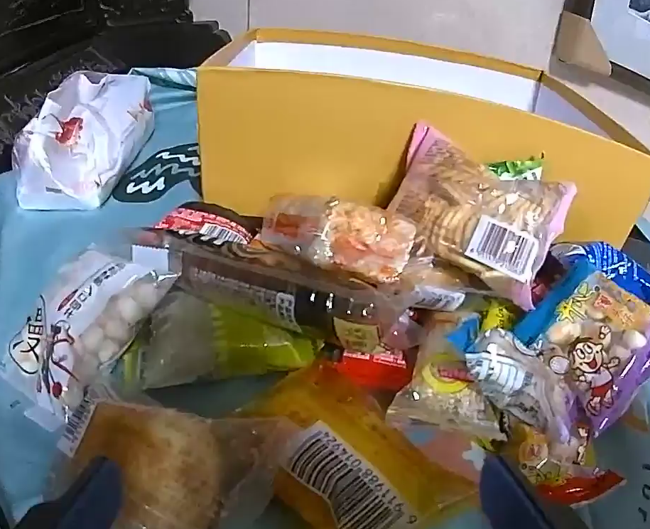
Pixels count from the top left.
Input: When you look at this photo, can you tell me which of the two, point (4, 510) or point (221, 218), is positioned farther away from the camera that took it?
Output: Point (221, 218)
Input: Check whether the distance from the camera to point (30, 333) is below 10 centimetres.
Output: No
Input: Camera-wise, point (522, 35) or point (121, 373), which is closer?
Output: Point (121, 373)
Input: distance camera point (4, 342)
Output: 20.6 centimetres
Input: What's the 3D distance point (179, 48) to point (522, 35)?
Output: 50.6 centimetres
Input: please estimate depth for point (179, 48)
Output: 52.4 centimetres
